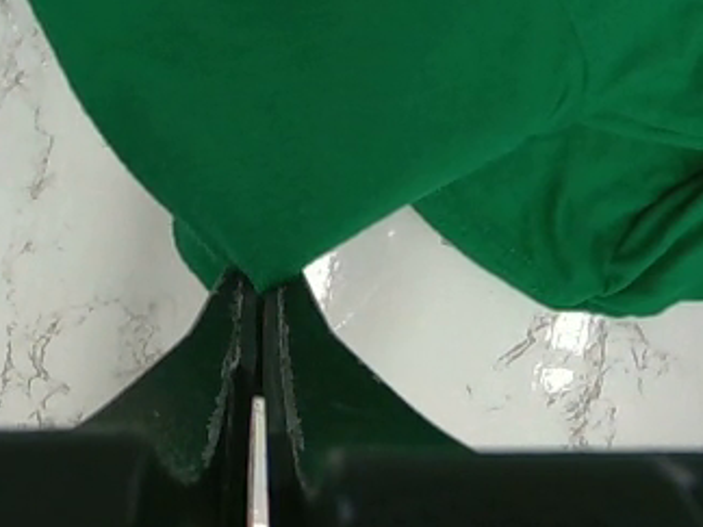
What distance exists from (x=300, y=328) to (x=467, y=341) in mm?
221

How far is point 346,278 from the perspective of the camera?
0.301 m

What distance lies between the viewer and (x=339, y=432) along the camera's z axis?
80mm

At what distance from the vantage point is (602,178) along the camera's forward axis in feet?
0.991

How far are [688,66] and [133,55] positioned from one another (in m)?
0.197

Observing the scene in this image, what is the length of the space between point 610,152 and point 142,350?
0.174 metres

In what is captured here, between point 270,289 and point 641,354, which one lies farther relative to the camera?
point 641,354

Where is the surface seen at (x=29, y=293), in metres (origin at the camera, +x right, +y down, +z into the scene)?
(-0.105, 0.010, 0.271)

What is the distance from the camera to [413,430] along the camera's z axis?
0.086 metres

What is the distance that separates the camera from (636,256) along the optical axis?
31.1 centimetres

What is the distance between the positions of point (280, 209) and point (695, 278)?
0.216m

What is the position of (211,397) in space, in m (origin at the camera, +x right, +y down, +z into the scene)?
(-0.014, 0.014, 0.087)

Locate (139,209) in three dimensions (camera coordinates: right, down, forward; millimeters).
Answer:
(-69, -18, 272)

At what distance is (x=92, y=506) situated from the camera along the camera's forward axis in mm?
33

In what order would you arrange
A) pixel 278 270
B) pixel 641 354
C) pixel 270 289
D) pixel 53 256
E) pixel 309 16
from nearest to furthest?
pixel 270 289
pixel 278 270
pixel 309 16
pixel 53 256
pixel 641 354

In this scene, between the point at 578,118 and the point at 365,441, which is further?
the point at 578,118

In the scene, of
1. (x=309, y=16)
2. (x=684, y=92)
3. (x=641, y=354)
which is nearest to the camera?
(x=309, y=16)

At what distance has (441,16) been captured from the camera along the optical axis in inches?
8.46

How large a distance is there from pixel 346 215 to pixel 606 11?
14.7 centimetres

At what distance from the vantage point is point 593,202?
305 mm

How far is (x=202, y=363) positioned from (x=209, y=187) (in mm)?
69

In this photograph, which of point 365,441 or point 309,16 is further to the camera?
point 309,16

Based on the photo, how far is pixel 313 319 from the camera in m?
0.114
